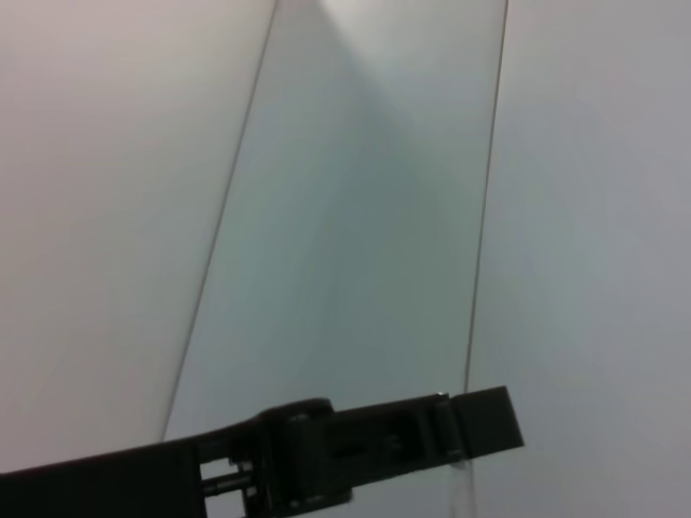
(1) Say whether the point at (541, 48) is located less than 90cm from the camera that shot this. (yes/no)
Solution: Yes.
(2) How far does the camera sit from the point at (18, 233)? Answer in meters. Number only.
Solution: 0.739
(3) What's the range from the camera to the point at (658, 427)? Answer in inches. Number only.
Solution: 18.0
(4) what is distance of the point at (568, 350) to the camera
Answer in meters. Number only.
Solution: 0.520
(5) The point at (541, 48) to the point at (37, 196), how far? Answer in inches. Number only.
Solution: 22.9
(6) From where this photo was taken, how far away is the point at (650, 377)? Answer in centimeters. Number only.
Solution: 47.6
